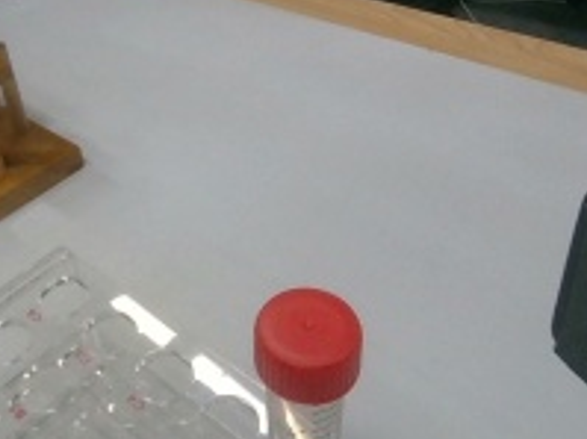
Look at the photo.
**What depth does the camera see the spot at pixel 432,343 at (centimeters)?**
Approximately 28.5 cm.

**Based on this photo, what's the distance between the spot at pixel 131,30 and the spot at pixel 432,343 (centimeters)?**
Straight line: 36.6 cm.

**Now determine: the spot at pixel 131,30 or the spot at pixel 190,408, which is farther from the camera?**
Looks like the spot at pixel 131,30.

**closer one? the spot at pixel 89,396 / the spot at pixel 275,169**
Going with the spot at pixel 89,396.

